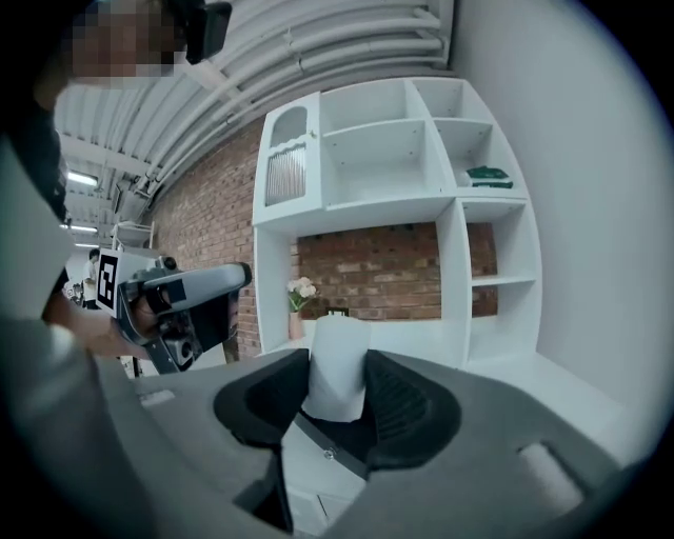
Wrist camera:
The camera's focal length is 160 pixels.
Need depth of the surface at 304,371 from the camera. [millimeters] 102
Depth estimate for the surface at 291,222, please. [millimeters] 606
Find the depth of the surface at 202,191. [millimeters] 1264
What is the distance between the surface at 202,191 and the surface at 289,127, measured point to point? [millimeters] 1386
